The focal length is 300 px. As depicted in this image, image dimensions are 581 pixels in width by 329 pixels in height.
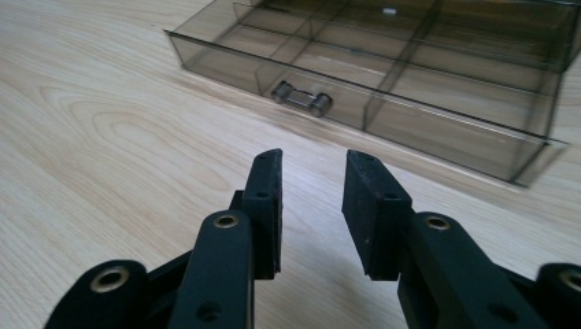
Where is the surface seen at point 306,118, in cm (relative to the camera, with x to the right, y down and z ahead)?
(1.0, -2.7, 17.6)

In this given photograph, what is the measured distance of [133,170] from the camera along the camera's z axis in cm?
16.7

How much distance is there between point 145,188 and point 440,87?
17.9cm

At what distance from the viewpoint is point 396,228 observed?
74 millimetres

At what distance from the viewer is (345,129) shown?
167mm

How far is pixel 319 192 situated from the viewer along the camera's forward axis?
0.14 m

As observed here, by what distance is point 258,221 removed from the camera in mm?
75

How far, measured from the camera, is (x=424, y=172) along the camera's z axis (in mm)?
144

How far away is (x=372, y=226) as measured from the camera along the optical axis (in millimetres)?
77

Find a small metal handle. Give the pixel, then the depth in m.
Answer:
(302, 96), 0.165 m

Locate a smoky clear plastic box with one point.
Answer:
(413, 76)

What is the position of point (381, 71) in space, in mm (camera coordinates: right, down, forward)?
(60, -60, 194)

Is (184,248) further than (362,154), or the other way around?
(184,248)

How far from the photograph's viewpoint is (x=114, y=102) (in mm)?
210

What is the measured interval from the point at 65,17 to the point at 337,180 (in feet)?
1.17

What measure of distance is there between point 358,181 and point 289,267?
0.184 ft

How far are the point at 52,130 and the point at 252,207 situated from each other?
0.20 m

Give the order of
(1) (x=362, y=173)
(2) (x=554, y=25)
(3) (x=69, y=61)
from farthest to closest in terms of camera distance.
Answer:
(3) (x=69, y=61) → (2) (x=554, y=25) → (1) (x=362, y=173)

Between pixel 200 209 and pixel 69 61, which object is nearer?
pixel 200 209

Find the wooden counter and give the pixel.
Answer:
[103,137]
